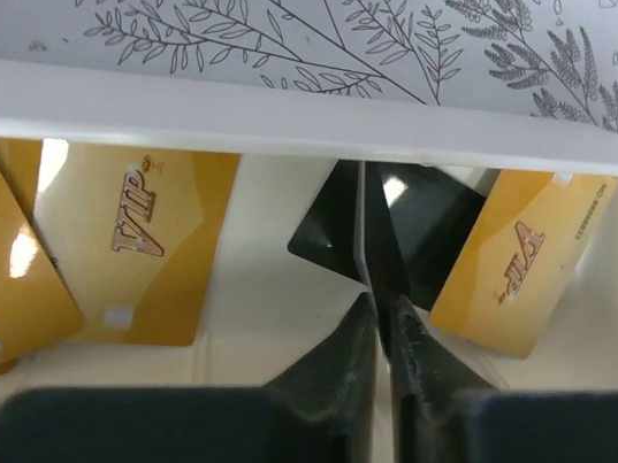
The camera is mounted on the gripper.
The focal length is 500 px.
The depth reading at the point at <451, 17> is 164 mm.
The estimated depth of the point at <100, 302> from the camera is 174 mm.
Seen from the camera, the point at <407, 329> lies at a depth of 106 mm.
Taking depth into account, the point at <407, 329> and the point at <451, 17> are 114 mm apart.
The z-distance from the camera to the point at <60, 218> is 161 mm.
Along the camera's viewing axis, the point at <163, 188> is 166 mm out.
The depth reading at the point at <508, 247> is 184 mm.
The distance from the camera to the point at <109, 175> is 160 mm.
